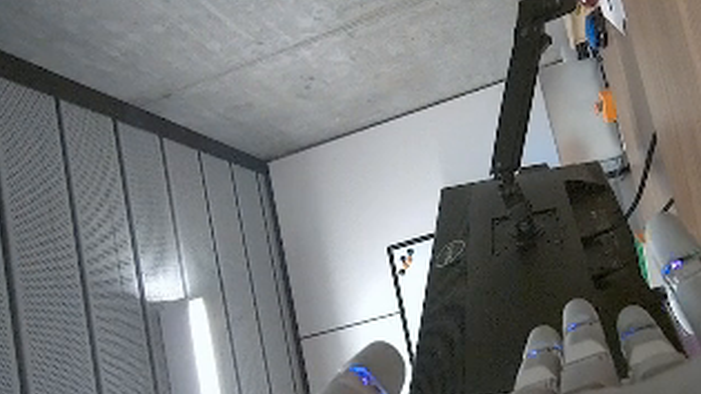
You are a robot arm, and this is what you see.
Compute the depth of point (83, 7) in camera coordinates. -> 1594 millimeters.
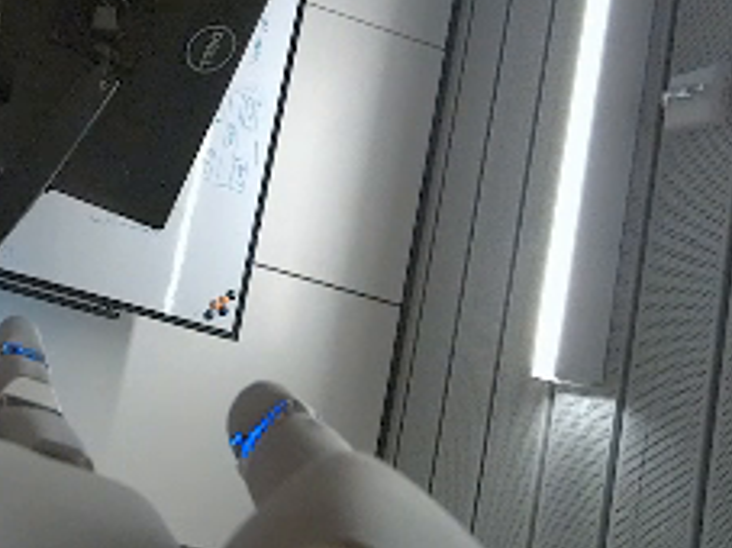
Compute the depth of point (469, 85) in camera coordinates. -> 2527 millimeters.
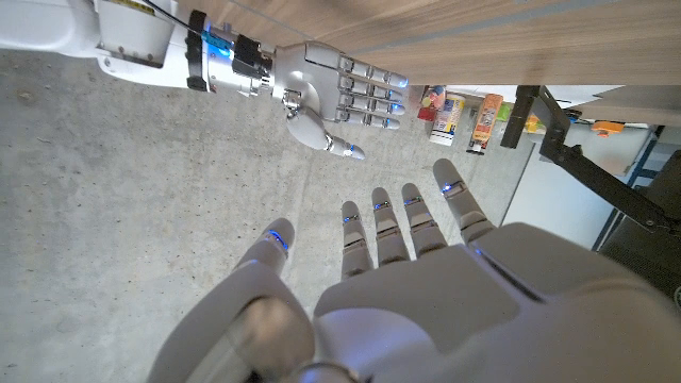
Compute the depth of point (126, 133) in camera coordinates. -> 579 millimeters.
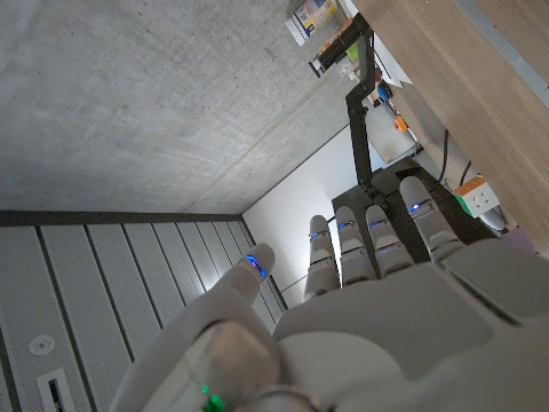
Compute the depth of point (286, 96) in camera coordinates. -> 1527 millimeters.
